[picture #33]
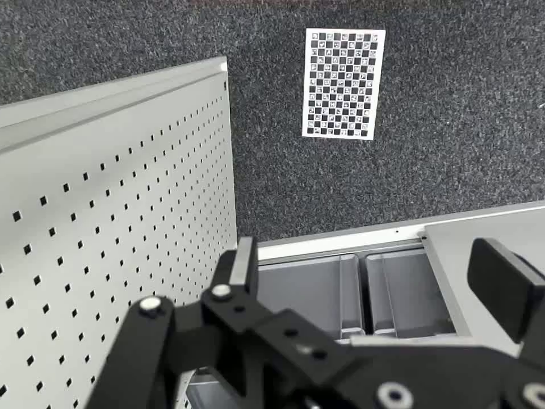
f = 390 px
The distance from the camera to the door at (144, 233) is 0.663 metres.
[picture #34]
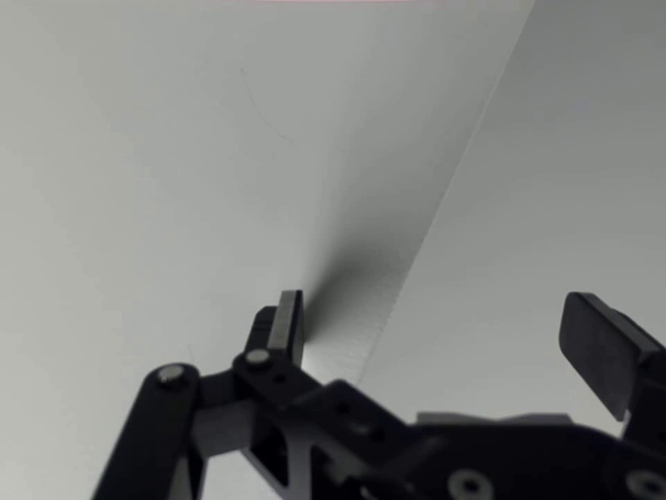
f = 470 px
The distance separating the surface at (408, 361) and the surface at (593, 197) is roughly 0.361 metres.
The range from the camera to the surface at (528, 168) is 0.618 metres.
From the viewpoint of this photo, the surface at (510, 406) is 0.610 metres away.
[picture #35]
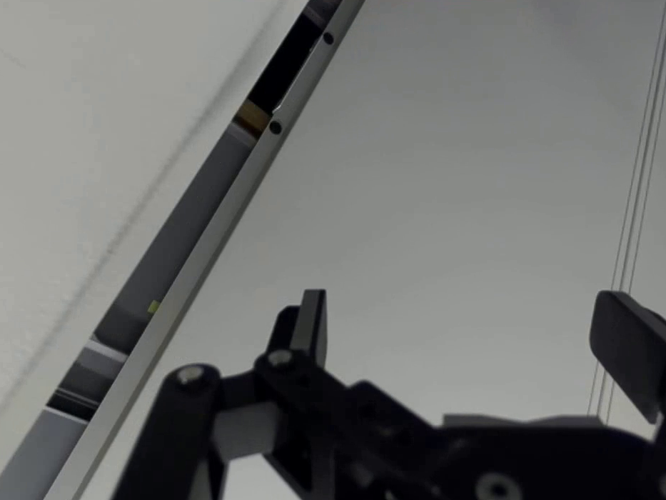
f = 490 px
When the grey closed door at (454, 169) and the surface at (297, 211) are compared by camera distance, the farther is the grey closed door at (454, 169).
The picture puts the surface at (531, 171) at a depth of 0.761 metres.
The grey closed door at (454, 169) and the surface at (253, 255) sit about 0.326 metres from each other.
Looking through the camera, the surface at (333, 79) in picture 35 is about 0.598 metres away.
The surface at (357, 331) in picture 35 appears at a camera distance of 0.580 metres.
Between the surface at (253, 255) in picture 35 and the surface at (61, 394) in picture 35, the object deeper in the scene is the surface at (253, 255) in picture 35.
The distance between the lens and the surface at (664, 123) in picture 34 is 0.734 metres.
